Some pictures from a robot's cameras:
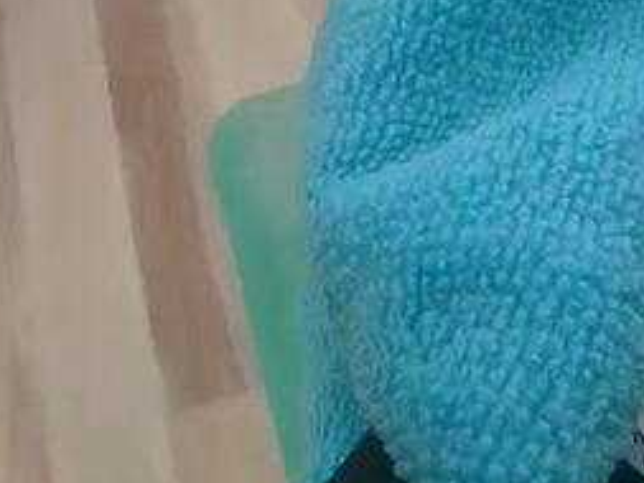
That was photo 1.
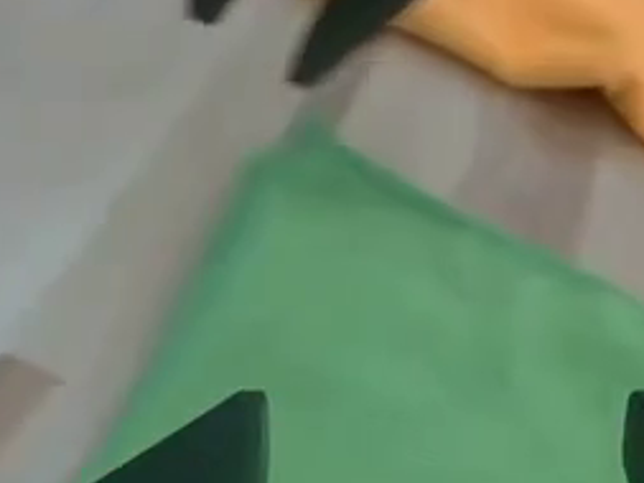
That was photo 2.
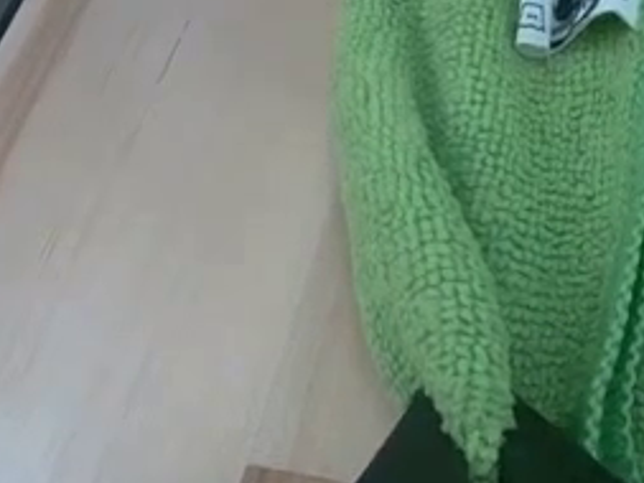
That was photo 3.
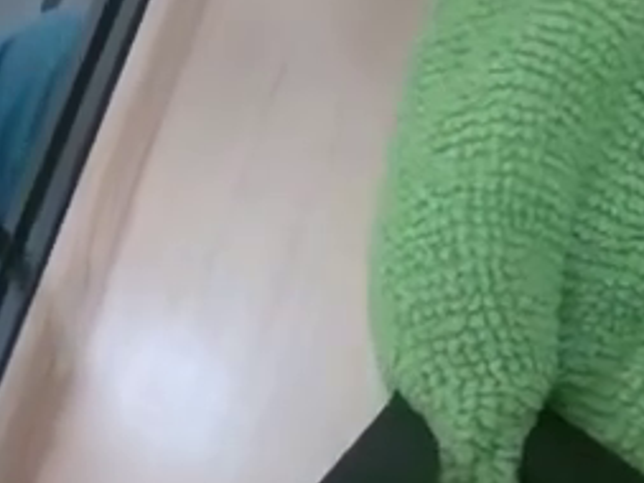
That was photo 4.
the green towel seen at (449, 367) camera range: 0.091 m.
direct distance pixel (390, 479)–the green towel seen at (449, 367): 0.019 m.
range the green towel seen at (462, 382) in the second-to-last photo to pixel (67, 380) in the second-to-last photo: 0.078 m.
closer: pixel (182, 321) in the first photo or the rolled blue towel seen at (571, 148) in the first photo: The rolled blue towel seen at (571, 148) in the first photo.
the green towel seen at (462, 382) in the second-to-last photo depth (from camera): 0.098 m.
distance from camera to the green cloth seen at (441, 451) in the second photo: 0.217 m.
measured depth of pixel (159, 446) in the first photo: 0.280 m.
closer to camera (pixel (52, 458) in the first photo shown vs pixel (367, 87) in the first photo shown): Pixel (367, 87) in the first photo shown.
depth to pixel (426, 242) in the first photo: 0.089 m.
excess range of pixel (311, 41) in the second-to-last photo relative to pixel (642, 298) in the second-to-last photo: 0.063 m.
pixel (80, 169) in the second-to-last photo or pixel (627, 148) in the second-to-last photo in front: Pixel (627, 148) in the second-to-last photo.
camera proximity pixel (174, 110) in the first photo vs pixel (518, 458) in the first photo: Pixel (518, 458) in the first photo.
